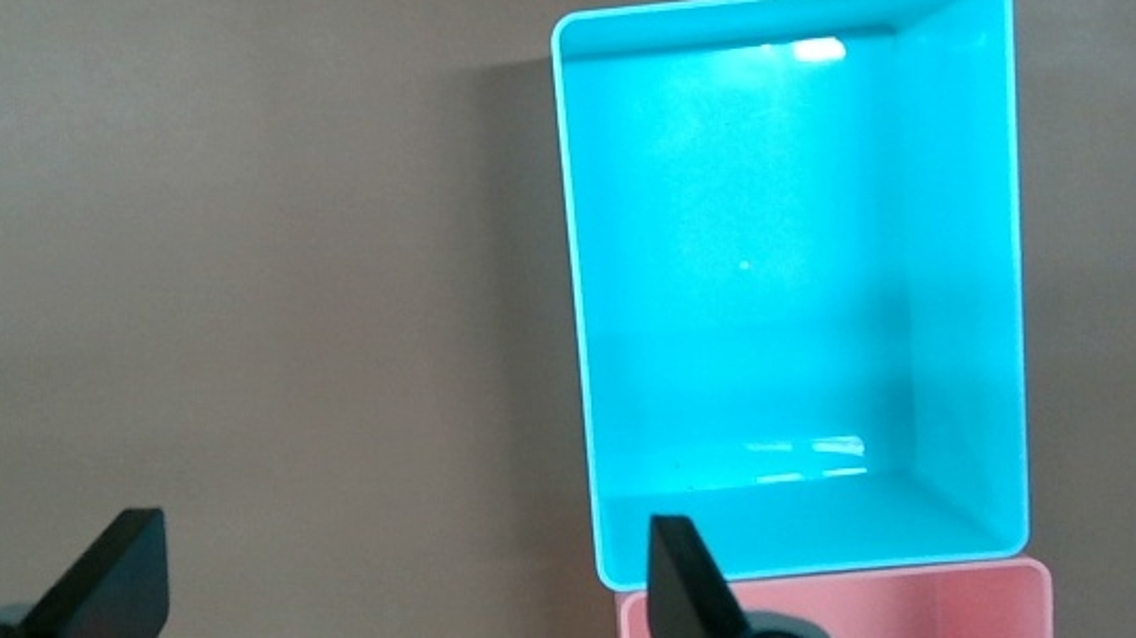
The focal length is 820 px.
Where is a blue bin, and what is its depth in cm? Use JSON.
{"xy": [791, 157], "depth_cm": 52.6}
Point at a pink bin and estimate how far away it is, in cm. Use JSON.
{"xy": [980, 613], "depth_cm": 51.6}
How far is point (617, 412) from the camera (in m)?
0.542
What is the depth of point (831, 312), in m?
0.532
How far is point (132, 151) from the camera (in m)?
0.541
